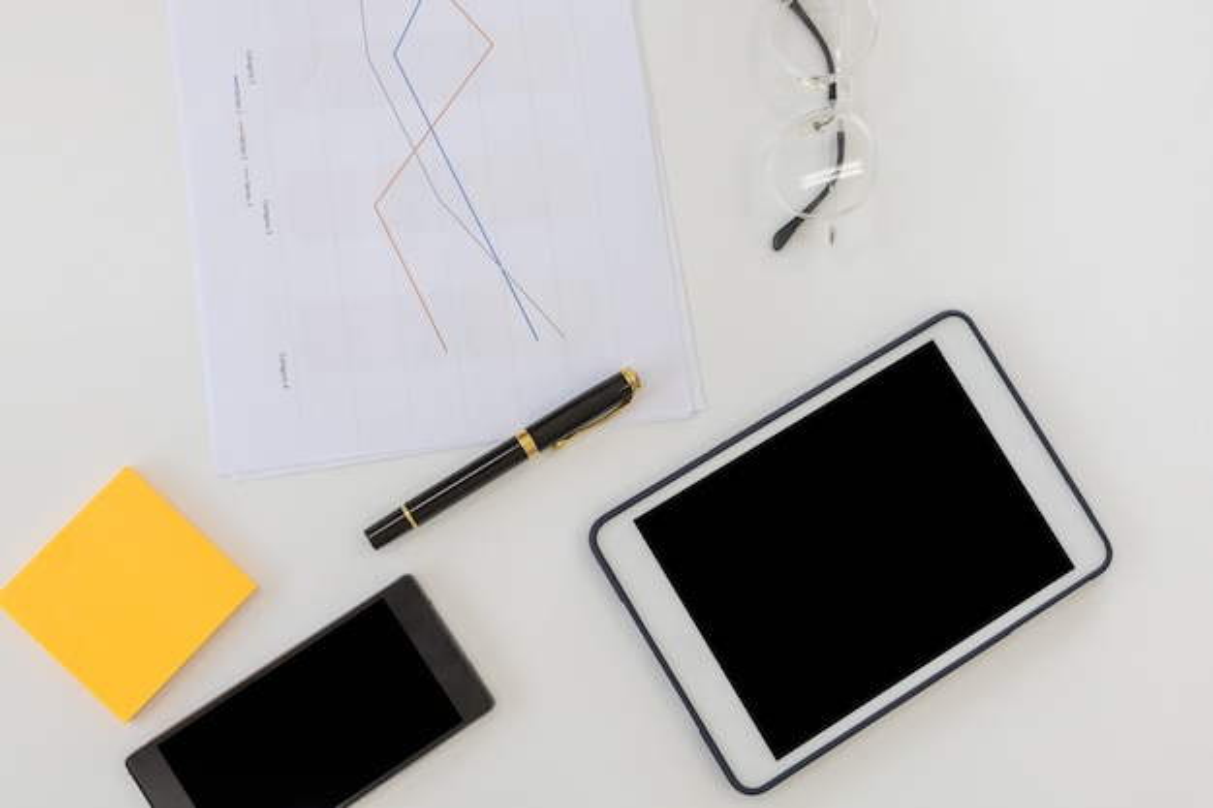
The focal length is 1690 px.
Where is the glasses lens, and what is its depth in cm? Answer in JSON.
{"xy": [822, 165], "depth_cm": 76.9}
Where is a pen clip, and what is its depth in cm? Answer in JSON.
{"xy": [591, 423], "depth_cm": 74.0}
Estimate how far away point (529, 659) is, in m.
0.744
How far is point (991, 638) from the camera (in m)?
0.748
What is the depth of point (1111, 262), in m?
0.781
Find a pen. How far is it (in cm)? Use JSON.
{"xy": [510, 454], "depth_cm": 73.3}
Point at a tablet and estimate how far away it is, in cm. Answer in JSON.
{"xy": [847, 549], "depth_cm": 74.7}
